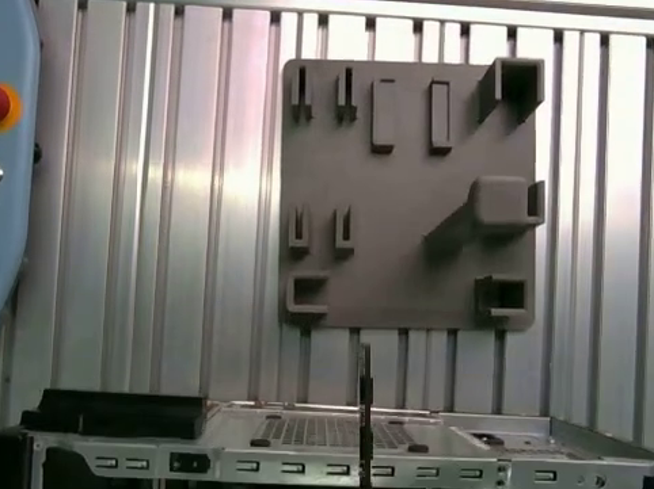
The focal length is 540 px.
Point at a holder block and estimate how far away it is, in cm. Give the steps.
Location: (414, 191)
Edge pixels: (412, 62), (412, 327)
Apparent span = 327 - 62 = 265 px
True span: about 21.5 cm
Depth = focal length * true span / apparent span = 540 * 21.5 / 265 = 43.8 cm
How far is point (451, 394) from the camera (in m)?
0.438
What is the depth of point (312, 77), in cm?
43.1
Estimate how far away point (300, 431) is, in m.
0.325
